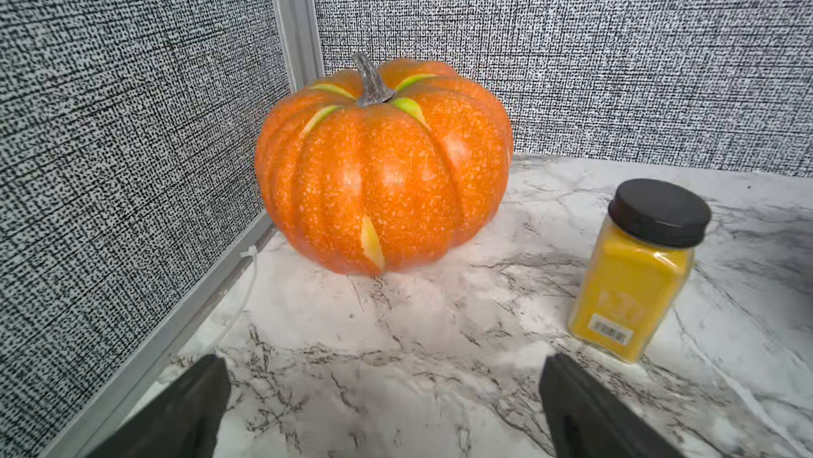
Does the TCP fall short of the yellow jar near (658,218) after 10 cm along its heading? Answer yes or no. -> no
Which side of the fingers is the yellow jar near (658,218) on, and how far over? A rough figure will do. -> 15 cm right
